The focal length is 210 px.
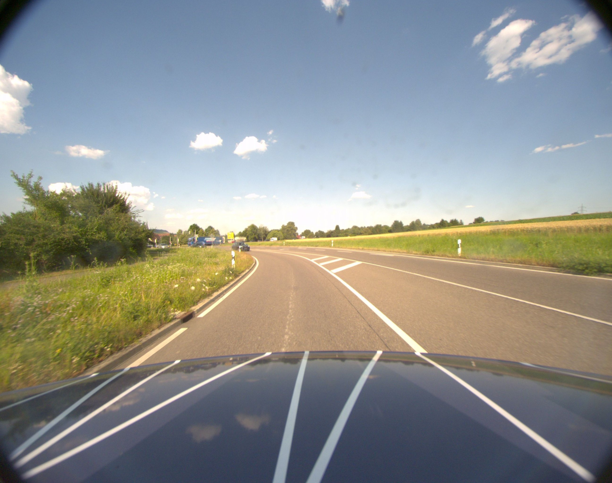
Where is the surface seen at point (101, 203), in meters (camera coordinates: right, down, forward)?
(-24.94, -4.84, 26.03)

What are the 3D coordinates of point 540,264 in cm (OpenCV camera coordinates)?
(892, 81, 822)

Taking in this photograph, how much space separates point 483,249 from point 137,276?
60.0ft

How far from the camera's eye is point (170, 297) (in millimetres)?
5723

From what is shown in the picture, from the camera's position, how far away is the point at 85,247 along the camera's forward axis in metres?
12.6

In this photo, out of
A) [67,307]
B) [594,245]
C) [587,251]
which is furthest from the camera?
[594,245]

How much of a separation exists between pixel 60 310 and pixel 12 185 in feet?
40.6

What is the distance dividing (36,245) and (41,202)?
317cm

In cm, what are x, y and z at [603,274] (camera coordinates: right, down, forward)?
(847, 87, 614)

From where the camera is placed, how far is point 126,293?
18.5ft

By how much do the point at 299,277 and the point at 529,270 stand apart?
8.75 metres

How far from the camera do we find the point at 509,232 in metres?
19.2

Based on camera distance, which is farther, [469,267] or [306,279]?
[469,267]

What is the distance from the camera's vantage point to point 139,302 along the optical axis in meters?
4.86

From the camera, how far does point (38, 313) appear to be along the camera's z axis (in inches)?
145

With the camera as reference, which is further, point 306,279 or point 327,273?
point 327,273

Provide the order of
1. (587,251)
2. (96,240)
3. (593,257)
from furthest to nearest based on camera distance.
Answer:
(96,240) > (587,251) > (593,257)

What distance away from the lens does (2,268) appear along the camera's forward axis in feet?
31.9

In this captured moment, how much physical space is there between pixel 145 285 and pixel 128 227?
53.6 feet

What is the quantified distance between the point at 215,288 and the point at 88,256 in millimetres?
11667

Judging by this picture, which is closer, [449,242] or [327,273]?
[327,273]

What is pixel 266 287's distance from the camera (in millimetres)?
7950

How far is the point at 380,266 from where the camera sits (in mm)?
11859
